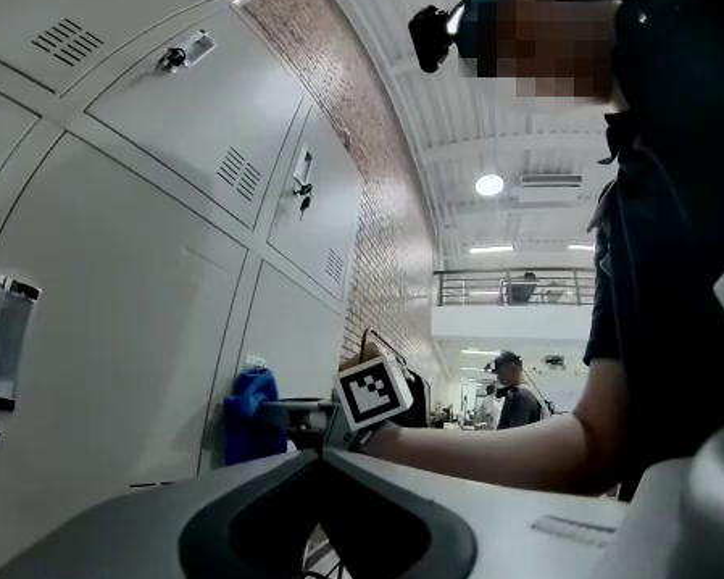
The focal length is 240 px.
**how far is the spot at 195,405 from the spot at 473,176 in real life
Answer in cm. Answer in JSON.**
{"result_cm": 567.5}

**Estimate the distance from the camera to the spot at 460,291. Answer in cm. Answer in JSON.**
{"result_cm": 556.8}

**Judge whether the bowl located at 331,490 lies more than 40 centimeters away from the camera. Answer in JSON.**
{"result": null}

